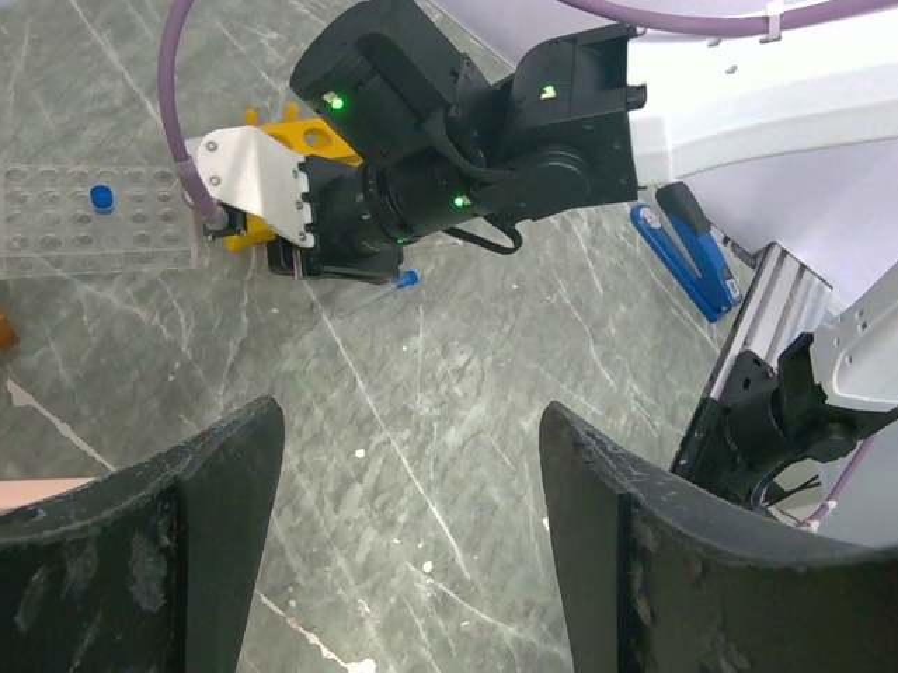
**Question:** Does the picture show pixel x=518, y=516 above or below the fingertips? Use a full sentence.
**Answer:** Pixel x=518, y=516 appears below the fingertips in the picture.

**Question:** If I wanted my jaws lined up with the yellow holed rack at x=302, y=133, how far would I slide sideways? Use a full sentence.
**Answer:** The lateral offset of the yellow holed rack from the gripper fingertips is 0.095 m left.

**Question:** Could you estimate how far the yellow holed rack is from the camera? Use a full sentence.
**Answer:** The depth of the yellow holed rack is 0.448 m.

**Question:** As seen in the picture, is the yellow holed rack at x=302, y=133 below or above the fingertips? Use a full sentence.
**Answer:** The yellow holed rack at x=302, y=133 appears above the fingertips in the picture.

